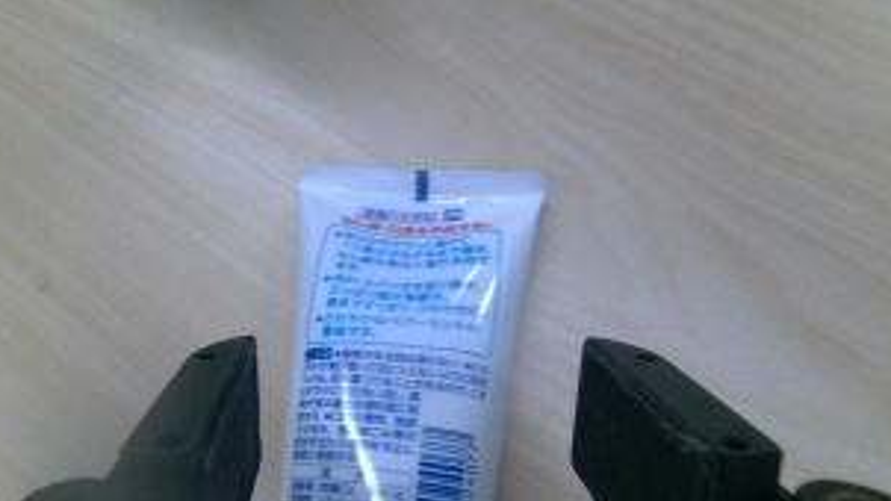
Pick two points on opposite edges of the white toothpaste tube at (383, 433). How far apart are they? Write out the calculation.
Actual span ~ 4.5 cm
Edges: (289, 428), (499, 441)
Apparent span = sqrt((499 - 289)**2 + (441 - 428)**2) = 210 px
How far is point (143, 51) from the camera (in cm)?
18.9
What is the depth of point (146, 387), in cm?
16.9
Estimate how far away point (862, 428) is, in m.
0.14
